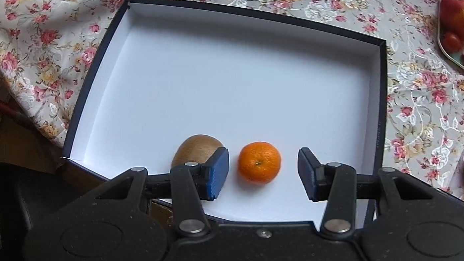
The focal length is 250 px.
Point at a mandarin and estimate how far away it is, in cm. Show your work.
Pixel: (259, 163)
Edge pixels: (237, 161), (281, 164)
Size in pixels = √((281 − 237)² + (164 − 161)²) = 44 px
True size ≈ 4.0 cm
Distance = focal length × true size ÷ size in pixels = 250 × 4.0 ÷ 44 = 22.7 cm
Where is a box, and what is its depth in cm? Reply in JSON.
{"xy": [381, 91], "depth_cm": 23.7}
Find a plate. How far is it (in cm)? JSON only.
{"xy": [462, 60], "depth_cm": 30.1}
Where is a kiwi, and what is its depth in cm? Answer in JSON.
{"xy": [193, 149], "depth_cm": 20.5}
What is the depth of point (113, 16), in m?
0.293
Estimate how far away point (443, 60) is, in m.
0.301
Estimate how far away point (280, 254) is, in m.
0.051
